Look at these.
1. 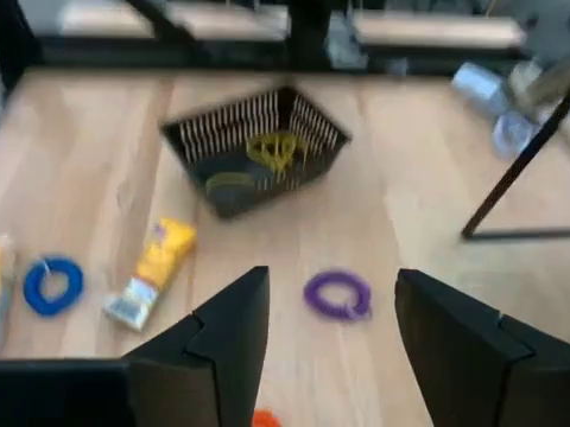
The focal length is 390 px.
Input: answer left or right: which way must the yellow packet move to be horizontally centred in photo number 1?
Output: right
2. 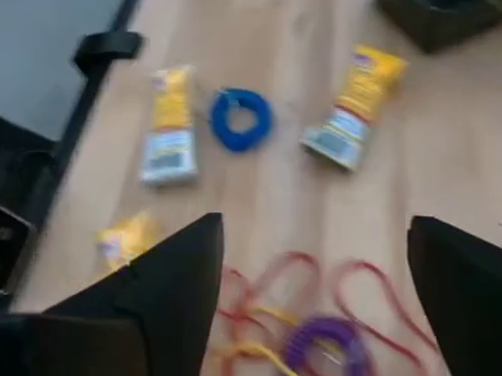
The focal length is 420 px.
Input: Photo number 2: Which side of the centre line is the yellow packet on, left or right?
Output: right
